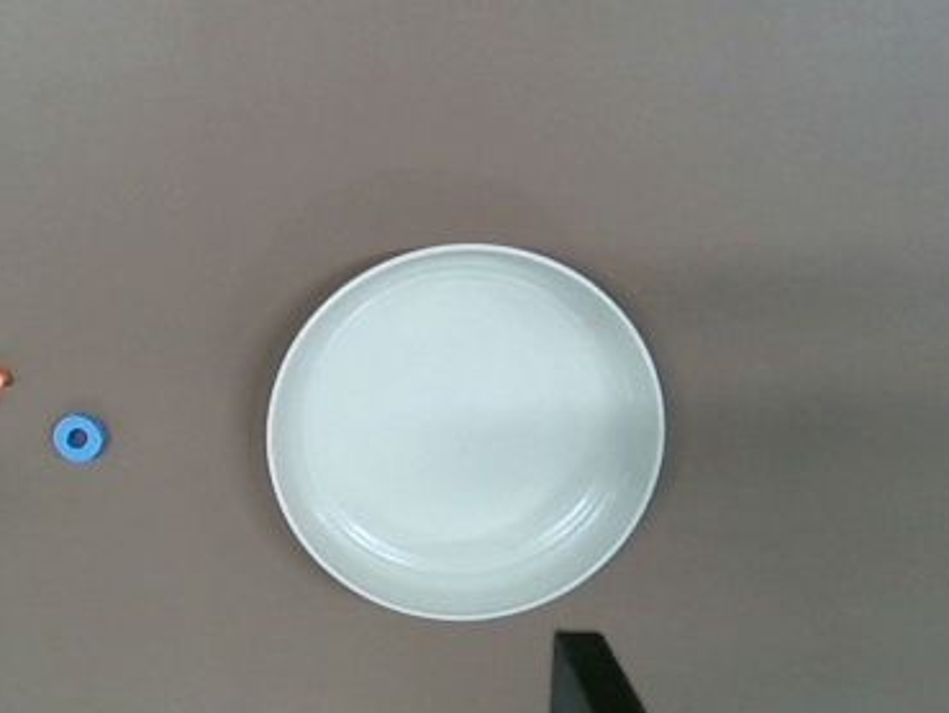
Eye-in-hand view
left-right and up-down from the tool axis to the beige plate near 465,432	right 8.2 cm / down 5.4 cm
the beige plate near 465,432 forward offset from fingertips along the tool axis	34.6 cm
